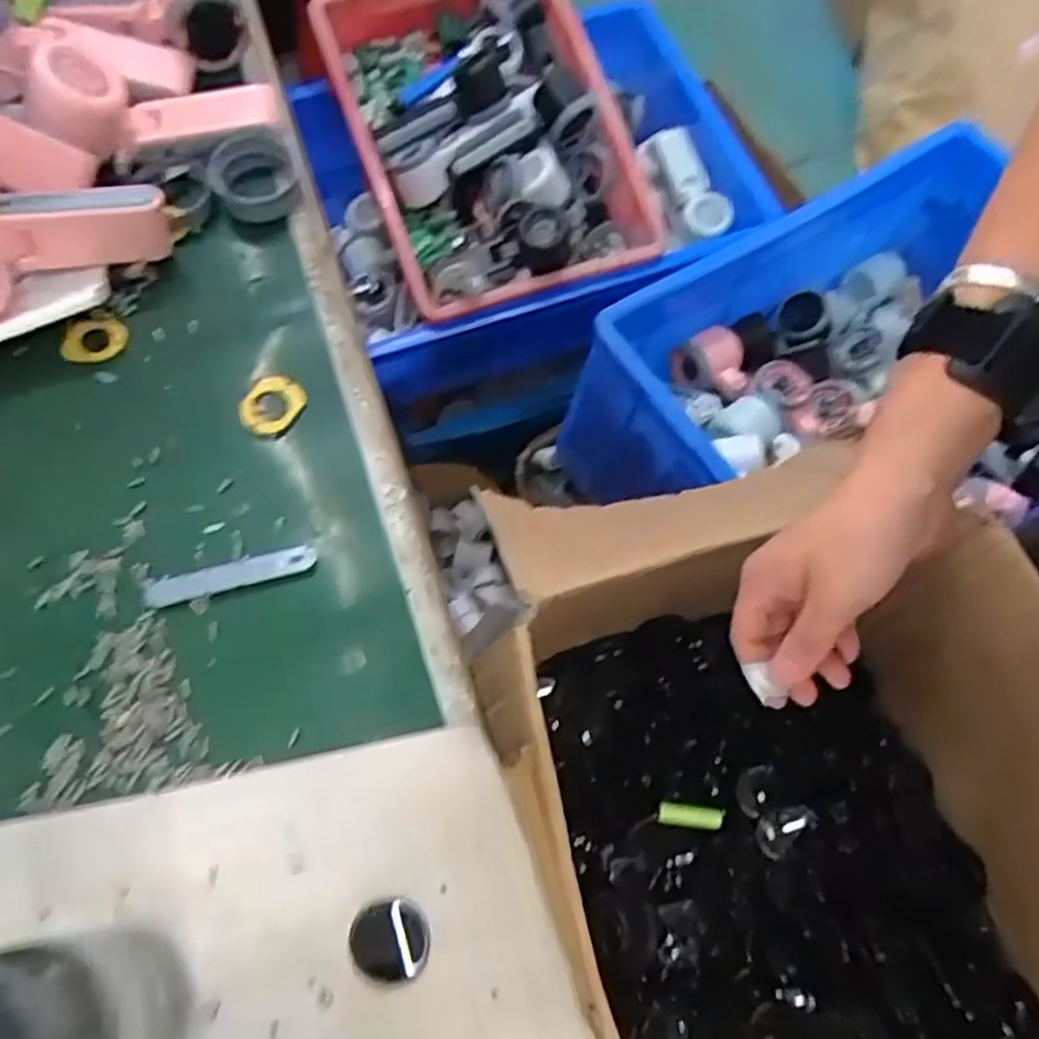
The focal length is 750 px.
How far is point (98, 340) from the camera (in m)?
0.484
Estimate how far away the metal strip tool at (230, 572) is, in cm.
43.1
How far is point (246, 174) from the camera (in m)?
0.513
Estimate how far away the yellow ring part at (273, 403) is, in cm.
46.8
